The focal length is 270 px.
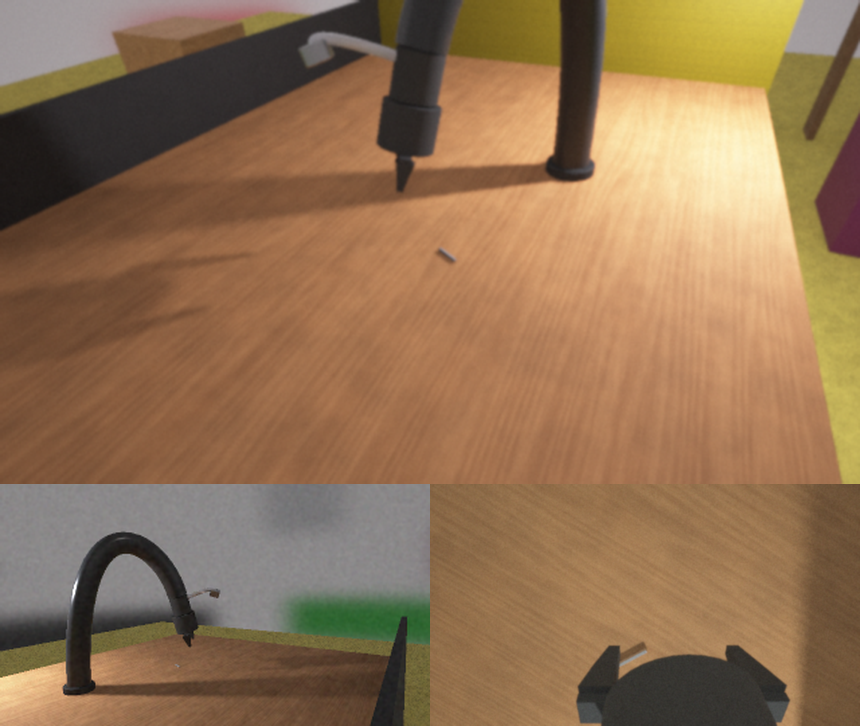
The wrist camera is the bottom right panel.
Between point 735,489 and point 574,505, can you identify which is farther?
point 574,505

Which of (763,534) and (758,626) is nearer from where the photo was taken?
(763,534)

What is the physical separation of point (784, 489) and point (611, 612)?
0.652 feet

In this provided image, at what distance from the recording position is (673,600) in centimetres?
27.8

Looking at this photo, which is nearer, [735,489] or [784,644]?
[735,489]

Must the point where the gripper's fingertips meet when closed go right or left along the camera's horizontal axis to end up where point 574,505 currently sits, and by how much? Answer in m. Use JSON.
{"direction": "left", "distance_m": 0.087}

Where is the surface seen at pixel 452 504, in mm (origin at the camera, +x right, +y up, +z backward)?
(-201, 105, -284)

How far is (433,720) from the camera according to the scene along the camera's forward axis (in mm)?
385

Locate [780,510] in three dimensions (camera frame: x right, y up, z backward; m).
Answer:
(0.119, 0.082, -0.238)

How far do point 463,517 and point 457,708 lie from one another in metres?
0.256

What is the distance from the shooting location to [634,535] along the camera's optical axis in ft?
0.867

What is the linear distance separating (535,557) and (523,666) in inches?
5.39

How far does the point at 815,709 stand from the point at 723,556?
19.2 cm

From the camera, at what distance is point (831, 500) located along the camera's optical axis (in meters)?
0.230

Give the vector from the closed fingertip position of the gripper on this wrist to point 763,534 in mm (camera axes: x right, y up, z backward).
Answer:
(88, 94, -64)

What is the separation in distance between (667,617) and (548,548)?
0.143 metres

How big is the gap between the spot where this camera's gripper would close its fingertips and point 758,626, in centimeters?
13.1

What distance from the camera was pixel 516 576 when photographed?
0.297 metres

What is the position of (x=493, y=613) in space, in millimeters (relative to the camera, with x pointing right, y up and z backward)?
(-176, -10, -316)

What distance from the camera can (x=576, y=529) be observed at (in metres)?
0.271

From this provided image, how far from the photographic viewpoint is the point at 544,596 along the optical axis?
29.9 cm

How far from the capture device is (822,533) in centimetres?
23.9

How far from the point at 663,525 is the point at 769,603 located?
126 mm

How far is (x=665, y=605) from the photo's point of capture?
281mm
